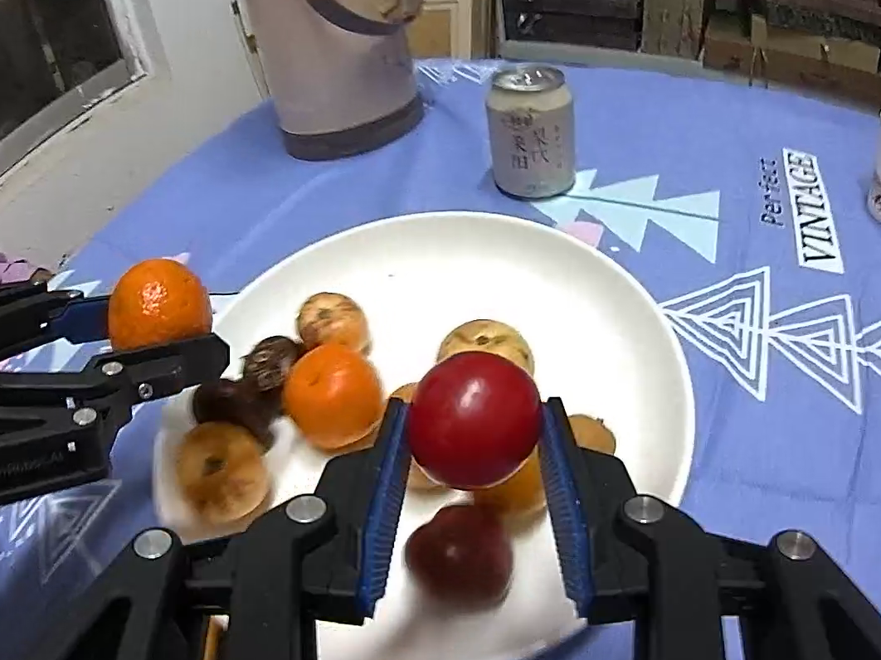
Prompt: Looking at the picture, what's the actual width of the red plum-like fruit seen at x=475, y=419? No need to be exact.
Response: It measures about 3 centimetres.

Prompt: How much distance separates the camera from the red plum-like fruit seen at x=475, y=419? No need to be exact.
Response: Estimated at 11 centimetres.

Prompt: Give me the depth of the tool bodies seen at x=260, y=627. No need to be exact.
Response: 5 centimetres from the camera.

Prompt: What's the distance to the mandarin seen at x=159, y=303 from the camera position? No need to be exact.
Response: 16 centimetres, roughly.

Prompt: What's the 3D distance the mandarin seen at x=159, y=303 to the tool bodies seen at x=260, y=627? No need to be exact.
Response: ~14 centimetres

